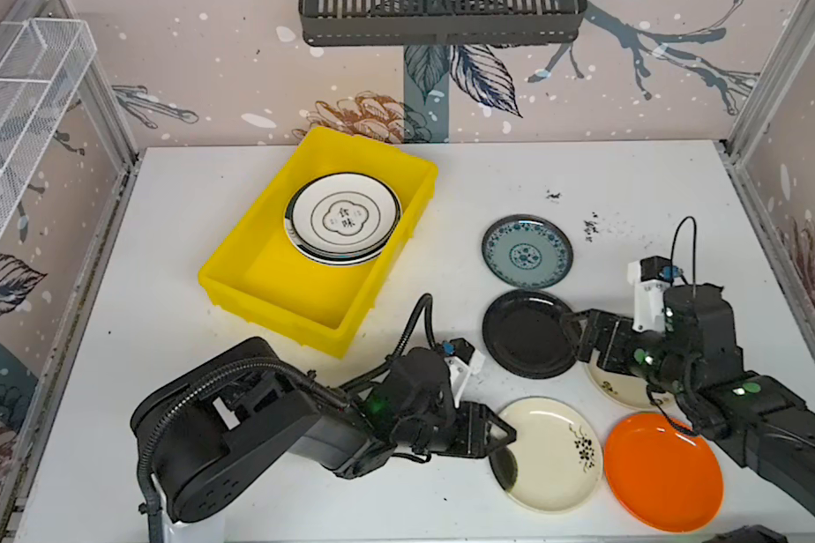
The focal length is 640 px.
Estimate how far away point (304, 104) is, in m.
1.231
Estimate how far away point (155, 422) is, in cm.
49.7
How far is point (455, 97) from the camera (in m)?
1.219
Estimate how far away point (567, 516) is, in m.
0.810
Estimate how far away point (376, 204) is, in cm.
111.4
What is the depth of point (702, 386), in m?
0.650
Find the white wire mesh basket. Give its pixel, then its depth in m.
(28, 79), 0.911 m
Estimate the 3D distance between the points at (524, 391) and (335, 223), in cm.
41.0
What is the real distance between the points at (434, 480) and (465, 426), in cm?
11.8
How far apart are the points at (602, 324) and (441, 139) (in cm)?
60.9
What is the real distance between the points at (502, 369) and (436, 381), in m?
0.241
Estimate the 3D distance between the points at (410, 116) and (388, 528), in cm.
73.0
